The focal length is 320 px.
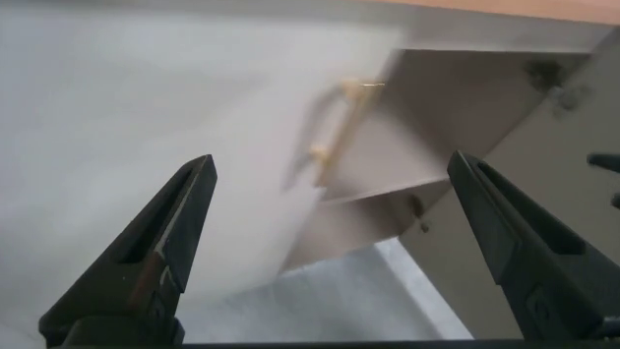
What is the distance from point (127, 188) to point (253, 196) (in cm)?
13.7

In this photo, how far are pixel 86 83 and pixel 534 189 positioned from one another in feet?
2.03

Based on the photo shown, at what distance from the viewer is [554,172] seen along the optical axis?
498 mm

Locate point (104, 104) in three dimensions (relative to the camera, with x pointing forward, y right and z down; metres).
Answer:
(0.209, -0.135, -0.046)

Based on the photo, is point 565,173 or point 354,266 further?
point 354,266

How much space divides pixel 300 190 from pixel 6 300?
36.2cm

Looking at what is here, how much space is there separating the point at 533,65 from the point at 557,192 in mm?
204

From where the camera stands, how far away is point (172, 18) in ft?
0.59

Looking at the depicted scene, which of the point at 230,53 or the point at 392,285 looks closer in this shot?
the point at 230,53

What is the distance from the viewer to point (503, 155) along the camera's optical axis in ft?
1.85

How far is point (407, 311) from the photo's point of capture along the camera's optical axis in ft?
2.82

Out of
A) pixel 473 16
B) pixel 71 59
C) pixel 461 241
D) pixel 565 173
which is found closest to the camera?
pixel 71 59

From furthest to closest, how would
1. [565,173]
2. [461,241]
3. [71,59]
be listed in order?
[461,241] → [565,173] → [71,59]

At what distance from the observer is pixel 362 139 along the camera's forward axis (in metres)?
0.65

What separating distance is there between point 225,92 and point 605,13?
379 mm

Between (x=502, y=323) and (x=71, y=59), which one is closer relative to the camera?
(x=71, y=59)

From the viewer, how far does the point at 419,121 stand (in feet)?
2.37

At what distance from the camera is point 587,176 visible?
46.2 centimetres

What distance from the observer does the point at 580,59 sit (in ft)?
1.46

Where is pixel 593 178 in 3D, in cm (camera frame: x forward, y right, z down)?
(45.6, 41.0, 0.6)

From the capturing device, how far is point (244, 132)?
28.3cm

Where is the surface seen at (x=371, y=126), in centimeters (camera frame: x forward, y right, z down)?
(67.6, 12.9, -10.1)

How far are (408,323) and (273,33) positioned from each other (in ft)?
2.79
